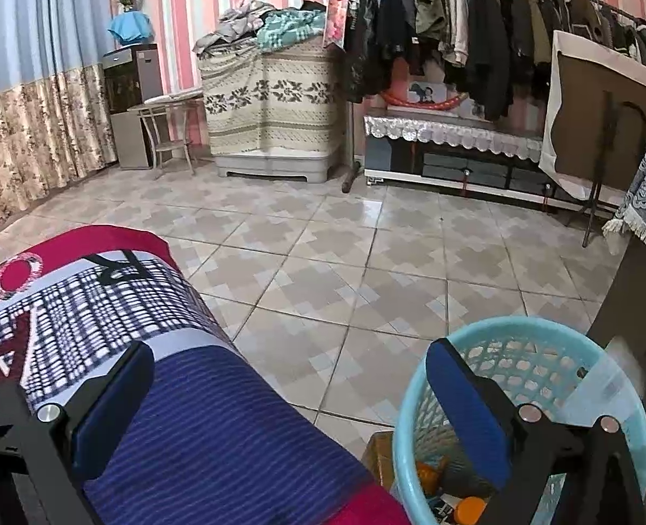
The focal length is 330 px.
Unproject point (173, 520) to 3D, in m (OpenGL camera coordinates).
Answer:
(-0.081, -0.152, -0.135)

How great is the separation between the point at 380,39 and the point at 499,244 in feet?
3.557

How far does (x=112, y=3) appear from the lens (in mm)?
1767

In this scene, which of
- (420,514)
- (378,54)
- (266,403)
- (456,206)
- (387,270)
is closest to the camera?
(420,514)

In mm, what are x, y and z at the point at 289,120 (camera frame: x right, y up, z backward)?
(-171, 774, -1702)

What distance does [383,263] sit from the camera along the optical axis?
1241 millimetres

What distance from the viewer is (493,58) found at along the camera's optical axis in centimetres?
121.2

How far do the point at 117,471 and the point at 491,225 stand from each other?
1690 millimetres

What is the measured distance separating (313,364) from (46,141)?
8.146 ft

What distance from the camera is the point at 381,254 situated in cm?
129.5

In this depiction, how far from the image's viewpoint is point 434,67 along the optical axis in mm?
1694

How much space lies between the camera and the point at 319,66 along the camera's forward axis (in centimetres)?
152.2

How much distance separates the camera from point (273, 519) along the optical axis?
14.6cm

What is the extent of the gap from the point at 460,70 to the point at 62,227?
8.023 ft

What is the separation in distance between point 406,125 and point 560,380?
1633 mm

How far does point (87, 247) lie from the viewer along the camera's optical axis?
1.129 feet

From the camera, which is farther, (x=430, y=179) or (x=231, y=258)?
(x=430, y=179)

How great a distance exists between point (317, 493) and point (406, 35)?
1.724 meters

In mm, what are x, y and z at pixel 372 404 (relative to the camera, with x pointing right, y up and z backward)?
(126, -342, -754)

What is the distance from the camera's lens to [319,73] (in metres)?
1.547

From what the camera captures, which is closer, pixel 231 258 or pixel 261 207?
pixel 231 258

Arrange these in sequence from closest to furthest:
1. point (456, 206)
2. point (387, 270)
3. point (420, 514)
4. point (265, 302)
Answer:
1. point (420, 514)
2. point (265, 302)
3. point (387, 270)
4. point (456, 206)
